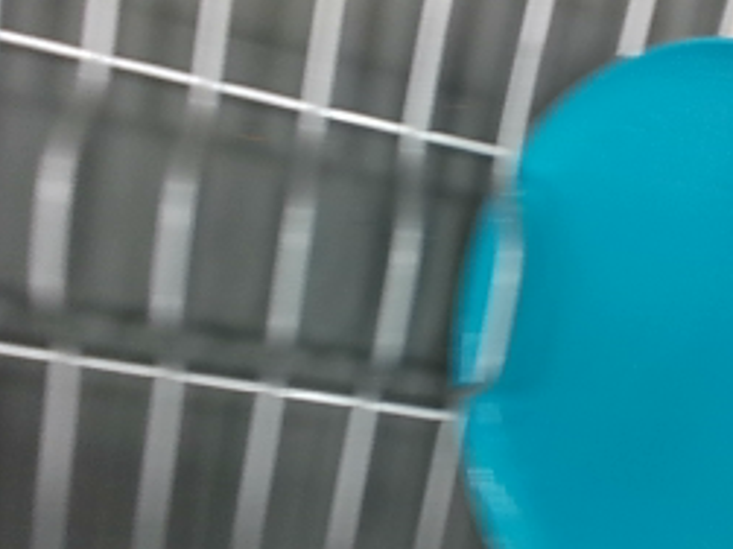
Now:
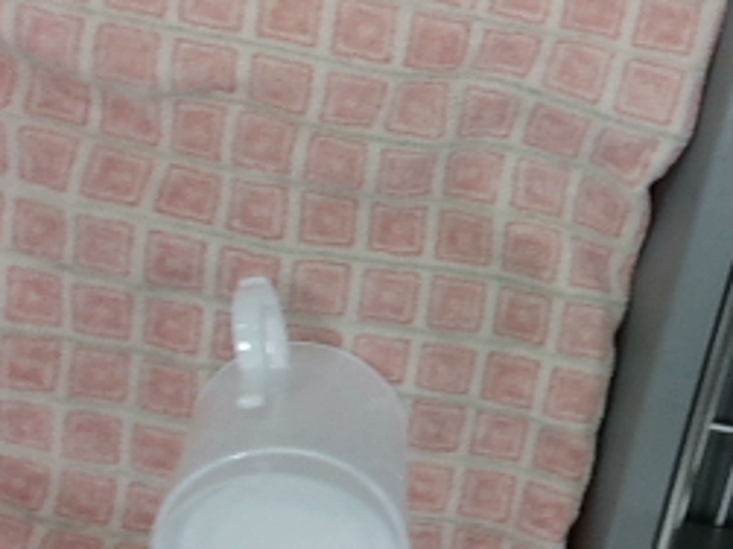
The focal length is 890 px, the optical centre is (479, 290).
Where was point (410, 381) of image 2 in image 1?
out of view
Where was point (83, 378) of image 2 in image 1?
out of view
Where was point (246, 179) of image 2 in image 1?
out of view
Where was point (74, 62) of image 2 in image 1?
out of view
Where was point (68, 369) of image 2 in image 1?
out of view
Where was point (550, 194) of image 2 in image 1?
out of view
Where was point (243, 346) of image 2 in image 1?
out of view
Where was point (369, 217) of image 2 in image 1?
out of view
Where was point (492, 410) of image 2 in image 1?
out of view
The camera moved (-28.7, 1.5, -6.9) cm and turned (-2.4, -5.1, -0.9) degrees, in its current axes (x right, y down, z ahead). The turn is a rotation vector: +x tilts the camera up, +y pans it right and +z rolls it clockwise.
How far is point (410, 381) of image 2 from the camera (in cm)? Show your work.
In image 1: out of view, so can't triangulate
Depth by eye ≈ 30.1 cm
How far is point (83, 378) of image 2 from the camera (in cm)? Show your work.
In image 1: out of view, so can't triangulate
Depth by eye ≈ 29.3 cm
